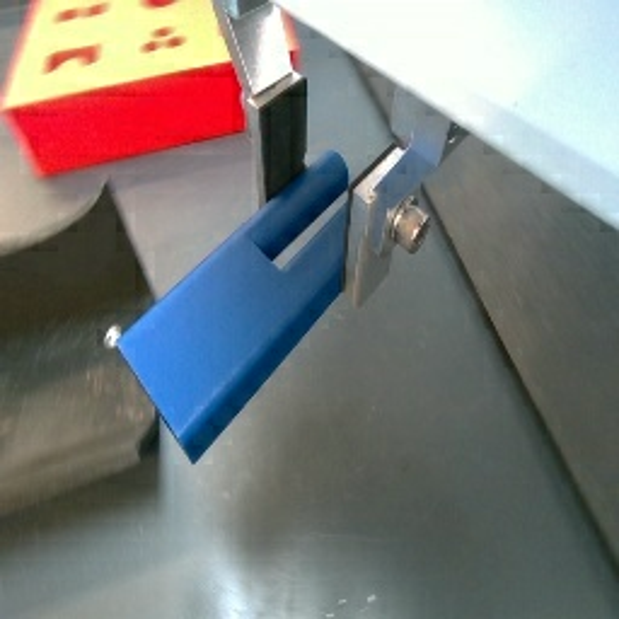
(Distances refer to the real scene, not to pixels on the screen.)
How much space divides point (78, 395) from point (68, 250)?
0.06 meters

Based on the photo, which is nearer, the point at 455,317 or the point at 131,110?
the point at 455,317

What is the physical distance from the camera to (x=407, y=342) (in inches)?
9.27

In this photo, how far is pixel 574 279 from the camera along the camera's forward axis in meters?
0.20

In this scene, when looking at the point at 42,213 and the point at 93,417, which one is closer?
the point at 93,417

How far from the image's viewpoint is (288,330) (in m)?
0.12

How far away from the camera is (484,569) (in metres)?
0.18

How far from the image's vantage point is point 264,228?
13.7cm

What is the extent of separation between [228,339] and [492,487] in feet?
0.52

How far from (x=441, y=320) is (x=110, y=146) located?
0.29m

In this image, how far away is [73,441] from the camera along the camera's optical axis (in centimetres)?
20.5

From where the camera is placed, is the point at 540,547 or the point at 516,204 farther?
the point at 516,204

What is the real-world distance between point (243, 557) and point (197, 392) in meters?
0.11

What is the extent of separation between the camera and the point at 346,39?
0.08m

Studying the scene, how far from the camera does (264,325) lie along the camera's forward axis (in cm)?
11.6

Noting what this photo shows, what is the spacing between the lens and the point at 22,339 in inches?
9.29

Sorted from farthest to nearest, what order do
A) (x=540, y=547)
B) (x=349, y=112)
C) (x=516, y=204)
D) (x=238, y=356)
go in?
(x=349, y=112), (x=516, y=204), (x=540, y=547), (x=238, y=356)

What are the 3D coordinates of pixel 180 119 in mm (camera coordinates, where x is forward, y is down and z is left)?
(320, -122, 104)

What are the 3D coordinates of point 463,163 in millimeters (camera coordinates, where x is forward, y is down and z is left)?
(266, -78, -114)

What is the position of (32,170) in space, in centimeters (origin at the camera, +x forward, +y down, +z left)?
(32.6, -9.1, 23.6)

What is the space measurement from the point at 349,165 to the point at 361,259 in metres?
0.21

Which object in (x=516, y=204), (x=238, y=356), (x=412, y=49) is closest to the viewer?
(x=412, y=49)

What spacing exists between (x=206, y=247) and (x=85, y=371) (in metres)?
0.10
